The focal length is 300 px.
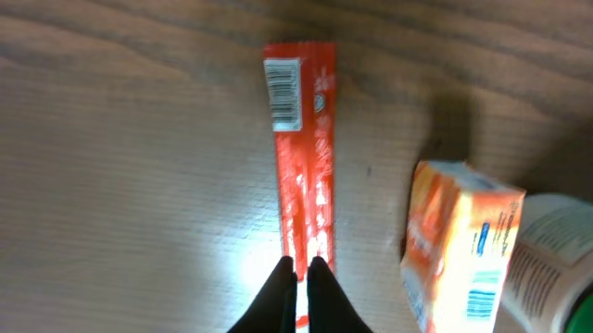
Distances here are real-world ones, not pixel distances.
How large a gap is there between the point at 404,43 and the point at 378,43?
12 mm

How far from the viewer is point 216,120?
152 millimetres

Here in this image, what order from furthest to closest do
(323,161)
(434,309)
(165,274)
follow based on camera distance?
(165,274) > (323,161) > (434,309)

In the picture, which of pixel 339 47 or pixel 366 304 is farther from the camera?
pixel 366 304

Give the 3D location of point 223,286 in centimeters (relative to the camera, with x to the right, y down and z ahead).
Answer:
(-4.5, 7.1, 17.8)

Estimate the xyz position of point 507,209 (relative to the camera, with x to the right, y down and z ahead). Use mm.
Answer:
(76, 16, 109)

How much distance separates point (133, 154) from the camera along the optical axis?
15.7 centimetres

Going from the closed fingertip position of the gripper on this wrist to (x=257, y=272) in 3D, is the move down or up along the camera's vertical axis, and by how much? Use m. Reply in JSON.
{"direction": "down", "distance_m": 0.028}

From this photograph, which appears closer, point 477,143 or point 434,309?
point 434,309

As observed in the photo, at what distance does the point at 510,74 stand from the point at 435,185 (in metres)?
0.07

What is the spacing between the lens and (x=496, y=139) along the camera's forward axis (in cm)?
15.5

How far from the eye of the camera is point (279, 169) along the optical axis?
0.497 ft

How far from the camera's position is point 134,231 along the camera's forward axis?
168mm

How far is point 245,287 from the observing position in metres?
0.18

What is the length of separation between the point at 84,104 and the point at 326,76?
0.399 feet

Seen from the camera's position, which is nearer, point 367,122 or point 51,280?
point 367,122

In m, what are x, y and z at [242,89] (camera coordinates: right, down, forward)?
(-0.028, -0.038, 0.148)

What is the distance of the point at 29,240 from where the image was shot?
17.0 centimetres

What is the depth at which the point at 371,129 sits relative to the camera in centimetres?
15.3

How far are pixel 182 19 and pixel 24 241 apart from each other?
15.5cm

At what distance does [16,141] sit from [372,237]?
19.6cm

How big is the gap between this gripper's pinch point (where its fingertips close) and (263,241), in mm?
78

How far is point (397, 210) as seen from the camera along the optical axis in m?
0.17

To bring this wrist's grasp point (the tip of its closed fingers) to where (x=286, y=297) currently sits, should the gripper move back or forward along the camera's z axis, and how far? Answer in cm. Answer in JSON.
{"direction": "back", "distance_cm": 2.1}

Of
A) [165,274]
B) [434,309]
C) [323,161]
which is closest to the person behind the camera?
[434,309]

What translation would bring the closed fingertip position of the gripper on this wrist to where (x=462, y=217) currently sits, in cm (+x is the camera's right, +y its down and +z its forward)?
(6.2, -1.5, 1.7)

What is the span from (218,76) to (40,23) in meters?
0.09
